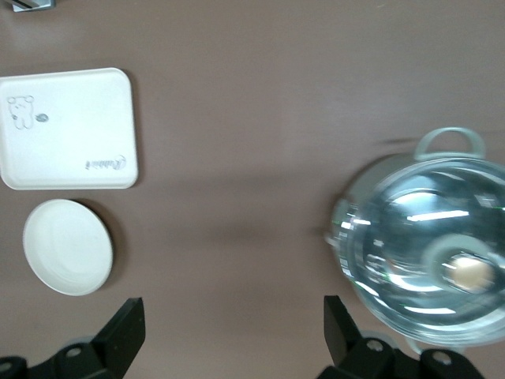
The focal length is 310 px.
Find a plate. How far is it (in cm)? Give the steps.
Pixel: (68, 246)
Endpoints: (32, 211), (103, 283)
Size in the image = sqrt((103 - 32)^2 + (283 - 211)^2) = 101 px
True size ≈ 20.6 cm
Distance = focal length * true size / size in the image = 310 * 20.6 / 101 = 63.2 cm
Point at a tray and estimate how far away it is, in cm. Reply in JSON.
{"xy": [68, 127], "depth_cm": 58.8}
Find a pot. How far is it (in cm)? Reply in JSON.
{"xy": [427, 268], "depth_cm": 34.5}
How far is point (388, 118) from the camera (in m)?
0.482
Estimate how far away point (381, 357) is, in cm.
9.7
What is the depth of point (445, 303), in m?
0.416
